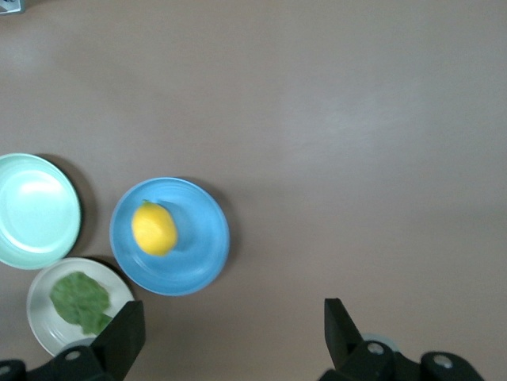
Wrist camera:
> Does the lemon lie within pixel columns 0 to width / 2?
Yes
> If the photo were flipped horizontally, which side would the lemon be on, left or right?
Right
